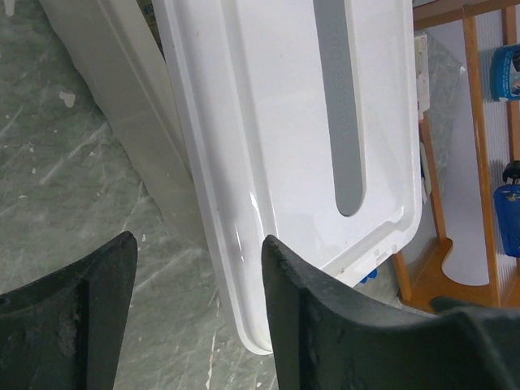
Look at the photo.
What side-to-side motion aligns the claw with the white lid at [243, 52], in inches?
Right by 0.8 inches.
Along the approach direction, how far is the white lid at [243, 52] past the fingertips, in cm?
About 7.9 centimeters.
